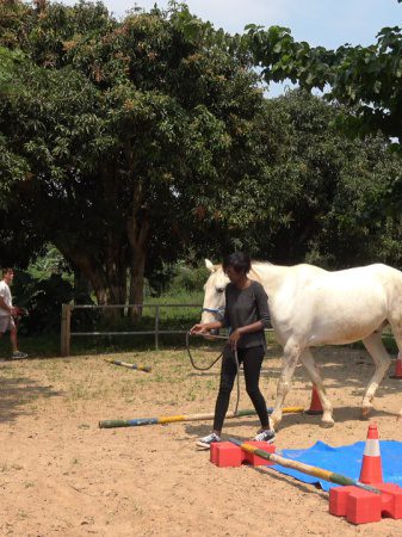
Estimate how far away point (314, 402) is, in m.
8.38
